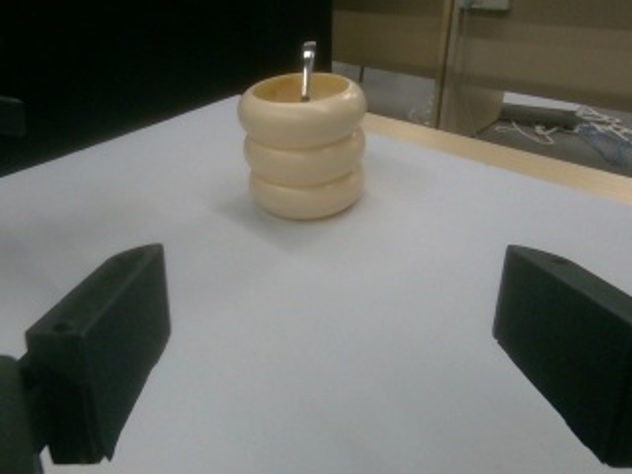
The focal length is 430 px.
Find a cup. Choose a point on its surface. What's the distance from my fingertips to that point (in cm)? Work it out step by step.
Where the fingertips would meet: at (325, 261), depth ≈ 11.2 cm
Cup: at (301, 145), depth ≈ 32.2 cm
Ahead = object depth - fingertip depth = 32.2 - 11.2 = 21.0 cm
Right of the fingertips ≈ -0.2 cm
Down from the fingertips ≈ -7.5 cm
Total distance = sqrt(ahead^2 + right^2 + down^2) = sqrt(21.0^2 + (-0.2)^2 + (-7.5)^2) = 22.3 cm
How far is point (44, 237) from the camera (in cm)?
37.4
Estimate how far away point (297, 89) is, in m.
0.384
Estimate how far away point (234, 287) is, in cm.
30.6
